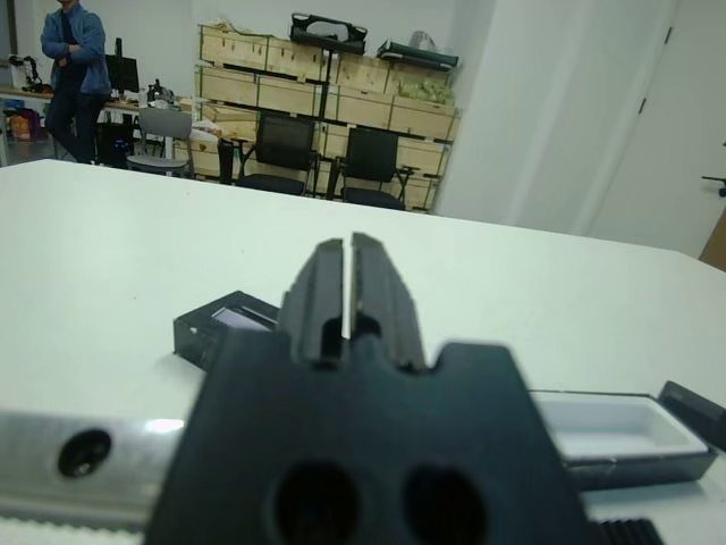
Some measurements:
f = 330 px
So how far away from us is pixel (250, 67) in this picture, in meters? Pixel (250, 67) sits about 2.563 meters away.
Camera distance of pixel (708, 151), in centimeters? Close to 202.0 centimeters.
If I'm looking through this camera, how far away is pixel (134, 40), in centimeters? The camera is 304.9 centimeters from pixel (134, 40).
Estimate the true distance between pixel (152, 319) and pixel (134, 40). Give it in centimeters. About 401.3 centimeters.
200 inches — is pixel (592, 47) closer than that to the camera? yep
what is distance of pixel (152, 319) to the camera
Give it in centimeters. About 24.1 centimeters.
